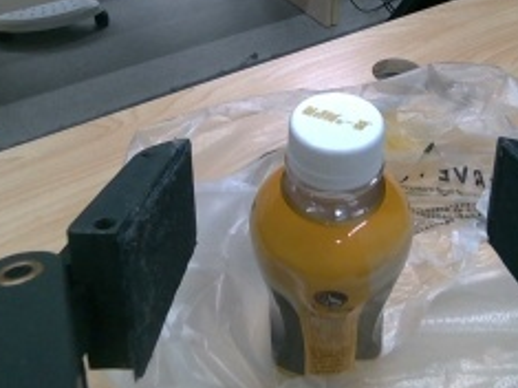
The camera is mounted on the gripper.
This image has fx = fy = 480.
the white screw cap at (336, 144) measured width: 1.1 inches
